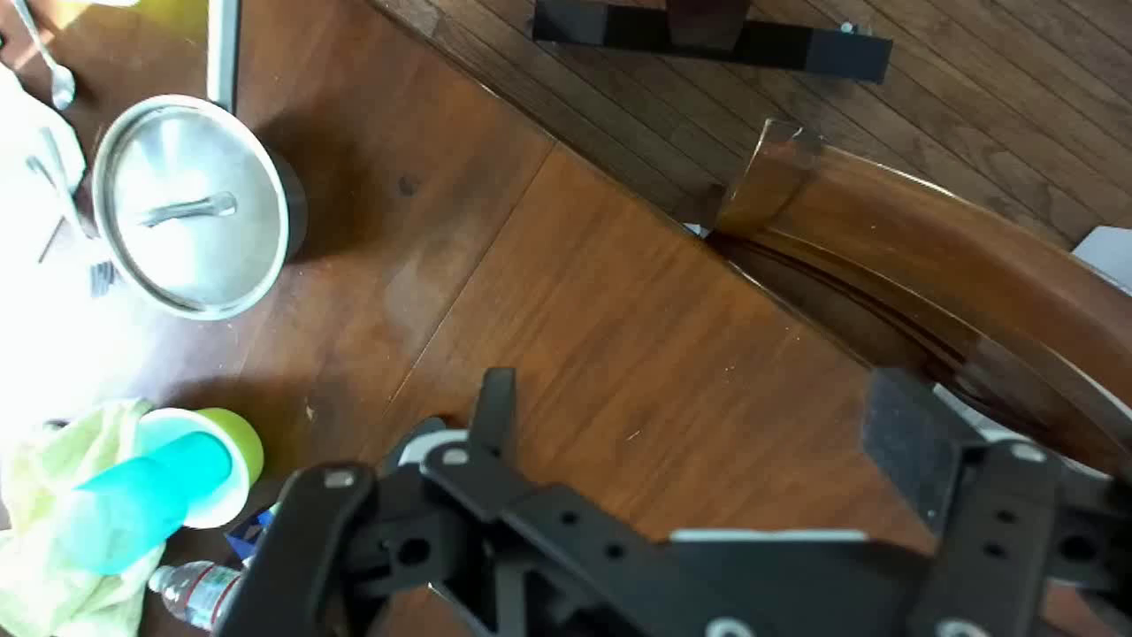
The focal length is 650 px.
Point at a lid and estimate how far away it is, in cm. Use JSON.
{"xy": [190, 202], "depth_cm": 54.1}
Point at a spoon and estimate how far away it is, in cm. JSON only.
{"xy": [60, 73], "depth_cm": 65.5}
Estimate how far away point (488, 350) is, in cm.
64.3
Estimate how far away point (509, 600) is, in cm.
9.8
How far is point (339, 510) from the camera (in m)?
0.100
